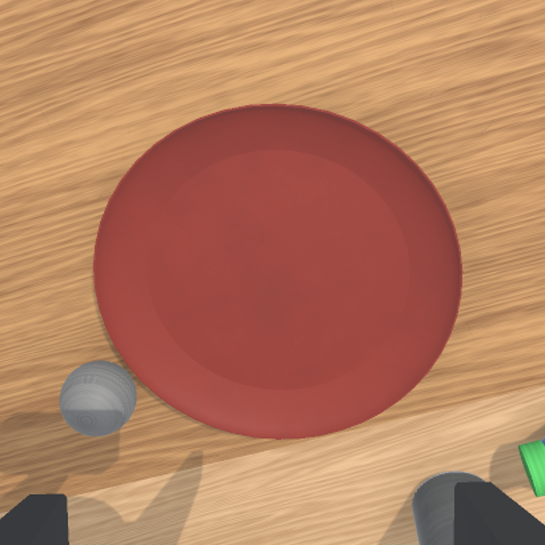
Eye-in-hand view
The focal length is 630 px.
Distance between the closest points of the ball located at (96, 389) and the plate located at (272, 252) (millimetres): 5
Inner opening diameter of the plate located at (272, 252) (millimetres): 195
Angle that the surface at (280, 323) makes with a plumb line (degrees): 90
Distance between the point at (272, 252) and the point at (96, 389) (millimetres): 122
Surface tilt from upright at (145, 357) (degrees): 60
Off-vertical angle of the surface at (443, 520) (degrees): 0
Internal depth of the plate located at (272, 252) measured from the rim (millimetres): 14
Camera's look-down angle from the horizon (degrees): 66
